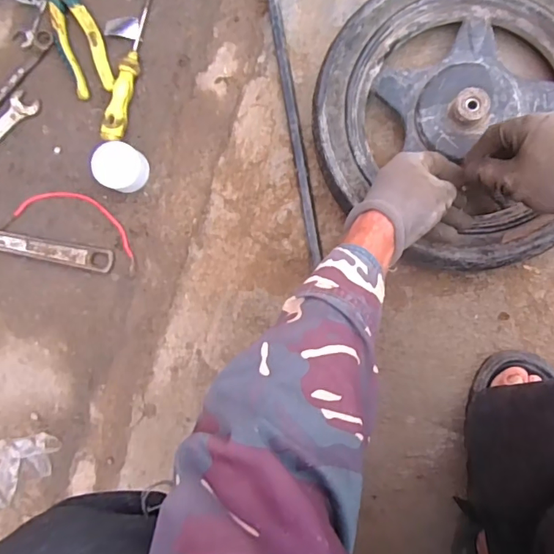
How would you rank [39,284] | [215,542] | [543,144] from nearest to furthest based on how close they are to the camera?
[215,542] < [543,144] < [39,284]

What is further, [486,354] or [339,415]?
[486,354]

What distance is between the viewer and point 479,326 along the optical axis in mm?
555

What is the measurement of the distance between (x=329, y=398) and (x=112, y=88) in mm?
507

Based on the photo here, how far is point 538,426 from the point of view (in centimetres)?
37.6

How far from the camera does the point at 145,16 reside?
0.636m

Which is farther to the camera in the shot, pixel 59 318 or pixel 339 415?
pixel 59 318

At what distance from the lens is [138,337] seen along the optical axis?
0.660 meters

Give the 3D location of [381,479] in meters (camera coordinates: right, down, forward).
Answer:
(0.127, 0.239, 0.580)

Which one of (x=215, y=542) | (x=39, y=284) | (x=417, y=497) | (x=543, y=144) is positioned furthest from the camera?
(x=39, y=284)

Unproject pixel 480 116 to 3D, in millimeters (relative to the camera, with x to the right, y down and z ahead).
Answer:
(216, -169, 483)

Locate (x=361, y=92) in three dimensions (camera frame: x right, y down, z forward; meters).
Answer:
(0.097, -0.209, 0.532)

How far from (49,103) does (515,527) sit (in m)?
0.695

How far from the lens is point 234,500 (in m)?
0.279

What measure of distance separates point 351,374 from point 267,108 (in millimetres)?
410

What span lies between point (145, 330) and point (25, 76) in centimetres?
35.3

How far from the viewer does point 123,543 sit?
307mm

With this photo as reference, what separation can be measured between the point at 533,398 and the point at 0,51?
2.367 ft

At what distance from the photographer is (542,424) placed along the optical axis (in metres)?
0.371

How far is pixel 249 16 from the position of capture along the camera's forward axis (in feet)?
2.074

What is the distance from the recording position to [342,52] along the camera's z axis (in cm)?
52.1

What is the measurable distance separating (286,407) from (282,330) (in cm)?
6.4
